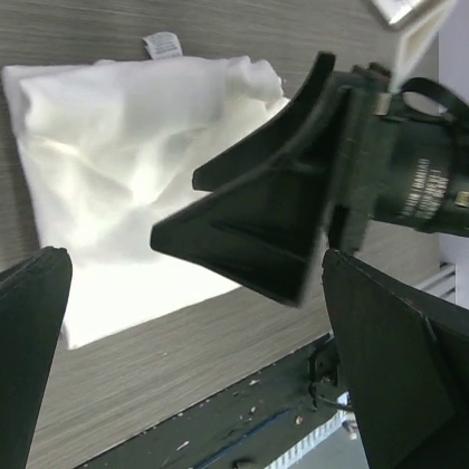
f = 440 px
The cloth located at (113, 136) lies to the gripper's left.
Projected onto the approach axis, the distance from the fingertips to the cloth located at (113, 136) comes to 12.8cm.
